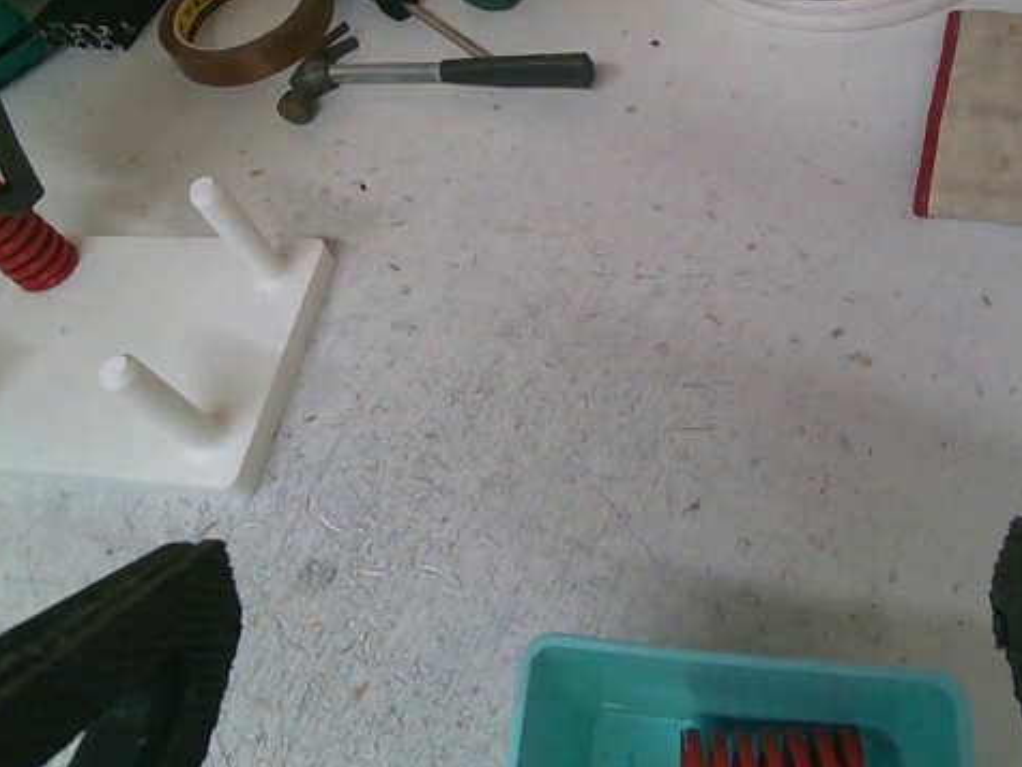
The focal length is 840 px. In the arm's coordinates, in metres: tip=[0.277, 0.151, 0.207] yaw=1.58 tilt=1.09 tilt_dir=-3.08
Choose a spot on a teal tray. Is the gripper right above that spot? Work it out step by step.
Teal tray: pixel (604, 707)
Going straight down, the gripper lands at: (678, 753)
Gap right in the picture ≈ -0.023 m
Gap up in the picture ≈ 0.015 m
Picture right, in the arm's axes = (cos(yaw), sin(yaw)) = (cos(1.58), sin(1.58)) = (-0.009, 1.000)
Picture up, in the arm's axes = (-sin(yaw), cos(yaw)) = (-1.000, -0.009)
Move = gap right × picture right + gap up × picture up = -0.023 × (-0.009, 1.000) + 0.015 × (-1.000, -0.009) = (-0.015, -0.023) m
Goal = tip + move = (0.277, 0.151) + (-0.015, -0.023) = (0.262, 0.128) m
Distance to move = √((-0.015)² + (-0.023)²) = 0.027 m
Lined up (within 0.02 m)? 0.027 ≥ 0.02, so no
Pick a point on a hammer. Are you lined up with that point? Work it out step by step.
Hammer: pixel (323, 71)
Going straight down, the gripper lands at: (678, 753)
Gap right in the picture ≈ -0.171 m
Gap up in the picture ≈ 0.322 m
Picture right, in the arm's axes = (cos(yaw), sin(yaw)) = (cos(1.58), sin(1.58)) = (-0.009, 1.000)
Picture up, in the arm's axes = (-sin(yaw), cos(yaw)) = (-1.000, -0.009)
Move = gap right × picture right + gap up × picture up = -0.171 × (-0.009, 1.000) + 0.322 × (-1.000, -0.009) = (-0.320, -0.174) m
Goal = tip + move = (0.277, 0.151) + (-0.320, -0.174) = (-0.043, -0.023) m
Distance to move = √((-0.320)² + (-0.174)²) = 0.364 m
Lined up (within 0.02 m)? 0.364 ≥ 0.02, so no
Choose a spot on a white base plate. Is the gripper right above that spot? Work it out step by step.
White base plate: pixel (179, 304)
Going straight down, the gripper lands at: (678, 753)
Gap right in the picture ≈ -0.217 m
Gap up in the picture ≈ 0.184 m
Picture right, in the arm's axes = (cos(yaw), sin(yaw)) = (cos(1.58), sin(1.58)) = (-0.009, 1.000)
Picture up, in the arm's axes = (-sin(yaw), cos(yaw)) = (-1.000, -0.009)
Move = gap right × picture right + gap up × picture up = -0.217 × (-0.009, 1.000) + 0.184 × (-1.000, -0.009) = (-0.182, -0.219) m
Goal = tip + move = (0.277, 0.151) + (-0.182, -0.219) = (0.095, -0.068) m
Distance to move = √((-0.182)² + (-0.219)²) = 0.285 m
Lined up (within 0.02 m)? 0.285 ≥ 0.02, so no
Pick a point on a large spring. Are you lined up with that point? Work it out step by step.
Large spring: pixel (22, 245)
Going straight down, the gripper lands at: (678, 753)
Gap right in the picture ≈ -0.281 m
Gap up in the picture ≈ 0.201 m
Picture right, in the arm's axes = (cos(yaw), sin(yaw)) = (cos(1.58), sin(1.58)) = (-0.009, 1.000)
Picture up, in the arm's axes = (-sin(yaw), cos(yaw)) = (-1.000, -0.009)
Move = gap right × picture right + gap up × picture up = -0.281 × (-0.009, 1.000) + 0.201 × (-1.000, -0.009) = (-0.198, -0.283) m
Goal = tip + move = (0.277, 0.151) + (-0.198, -0.283) = (0.079, -0.132) m
Distance to move = √((-0.198)² + (-0.283)²) = 0.345 m
Lined up (within 0.02 m)? 0.345 ≥ 0.02, so no
